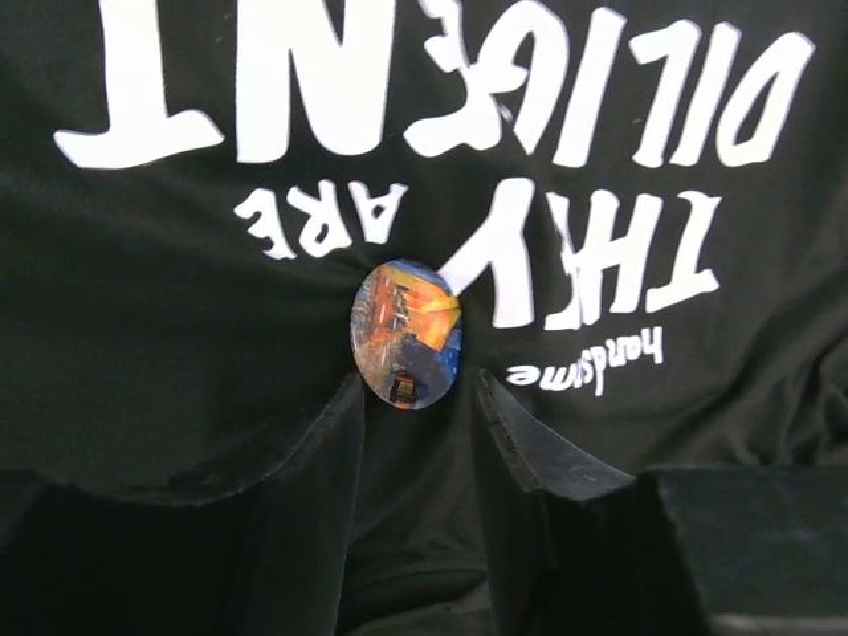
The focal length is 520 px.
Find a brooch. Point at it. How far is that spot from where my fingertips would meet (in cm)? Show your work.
Where the fingertips would meet: at (415, 380), depth ≈ 14.9 cm
Brooch: at (408, 334), depth ≈ 14.4 cm
Forward = object depth − fingertip depth = 14.4 − 14.9 = -0.5 cm
Right of the fingertips ≈ -0.2 cm
Down from the fingertips ≈ -1.3 cm
Distance = √(forward² + right² + down²) = √((-0.5)² + (-0.2)² + (-1.3)²) = 1.4 cm
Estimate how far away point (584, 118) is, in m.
0.165
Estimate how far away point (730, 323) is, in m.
0.224
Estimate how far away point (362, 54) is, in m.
0.129
